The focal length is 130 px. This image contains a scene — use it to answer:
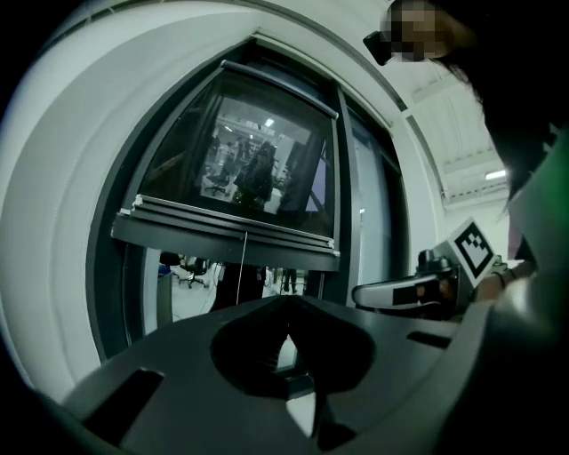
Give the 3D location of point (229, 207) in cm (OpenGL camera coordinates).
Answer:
(-16.0, 5.7, -36.1)

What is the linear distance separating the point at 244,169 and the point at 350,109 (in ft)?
4.608

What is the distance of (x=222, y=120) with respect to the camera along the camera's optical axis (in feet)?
1.230

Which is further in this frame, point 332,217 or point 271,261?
point 332,217

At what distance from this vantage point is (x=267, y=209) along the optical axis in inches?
16.20

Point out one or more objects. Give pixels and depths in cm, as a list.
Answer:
- bar [226, 234]: 32.7 cm

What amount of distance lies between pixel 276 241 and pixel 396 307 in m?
0.318

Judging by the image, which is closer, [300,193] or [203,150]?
[203,150]

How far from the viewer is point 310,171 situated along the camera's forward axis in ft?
1.683

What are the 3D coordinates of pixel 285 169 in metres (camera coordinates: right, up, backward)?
(-0.002, 0.213, -0.465)

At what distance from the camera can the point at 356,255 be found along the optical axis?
487 mm

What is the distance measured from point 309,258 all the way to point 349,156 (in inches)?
20.15

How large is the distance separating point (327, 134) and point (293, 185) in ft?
1.318

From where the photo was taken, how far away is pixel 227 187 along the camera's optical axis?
365 mm

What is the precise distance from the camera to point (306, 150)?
522mm

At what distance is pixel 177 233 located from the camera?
277 mm

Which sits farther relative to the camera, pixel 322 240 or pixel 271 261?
pixel 322 240

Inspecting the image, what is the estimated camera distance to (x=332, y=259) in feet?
1.605
